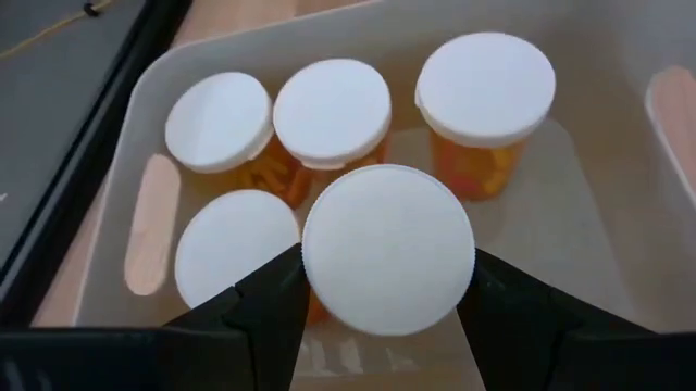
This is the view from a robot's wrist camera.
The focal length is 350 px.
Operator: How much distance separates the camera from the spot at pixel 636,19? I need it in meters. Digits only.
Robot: 0.122
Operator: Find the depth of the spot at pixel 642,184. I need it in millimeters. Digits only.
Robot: 143
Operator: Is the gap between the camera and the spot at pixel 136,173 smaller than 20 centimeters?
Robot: yes
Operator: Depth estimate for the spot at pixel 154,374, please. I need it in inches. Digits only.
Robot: 1.4
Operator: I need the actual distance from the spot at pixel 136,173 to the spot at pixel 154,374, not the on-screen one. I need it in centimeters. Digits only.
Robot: 12.3
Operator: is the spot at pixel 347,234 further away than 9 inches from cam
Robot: no
